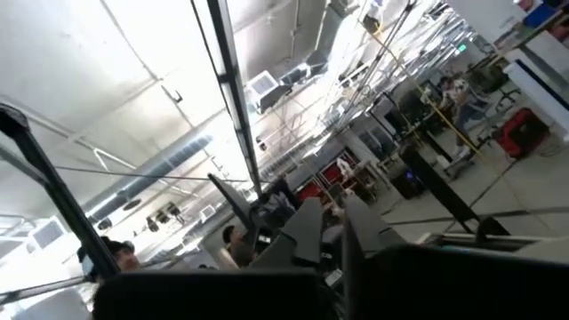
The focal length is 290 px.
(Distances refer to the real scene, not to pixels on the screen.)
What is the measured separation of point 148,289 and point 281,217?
5.070ft

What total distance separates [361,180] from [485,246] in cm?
412.3

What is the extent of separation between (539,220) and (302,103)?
10.375 ft

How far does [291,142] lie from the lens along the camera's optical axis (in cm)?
466.8

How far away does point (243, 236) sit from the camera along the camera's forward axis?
10.915 feet

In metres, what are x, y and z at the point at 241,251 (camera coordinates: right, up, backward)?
(-0.495, -0.992, -3.167)

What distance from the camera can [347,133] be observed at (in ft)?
15.407

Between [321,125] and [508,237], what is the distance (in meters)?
4.119

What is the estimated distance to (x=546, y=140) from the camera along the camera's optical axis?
3.194m

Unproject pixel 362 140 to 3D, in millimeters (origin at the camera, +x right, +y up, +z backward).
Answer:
(1229, 345, -4637)

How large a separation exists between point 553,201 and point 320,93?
303.3 centimetres

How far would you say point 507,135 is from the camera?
330.5 cm

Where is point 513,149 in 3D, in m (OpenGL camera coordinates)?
(2.658, 0.136, -3.322)

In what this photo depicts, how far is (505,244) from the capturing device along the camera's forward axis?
0.582 metres

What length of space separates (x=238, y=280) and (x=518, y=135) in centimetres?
421.4

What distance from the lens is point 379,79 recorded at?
4.493m

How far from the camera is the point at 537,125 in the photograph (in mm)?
3247

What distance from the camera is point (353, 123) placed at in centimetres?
462.6
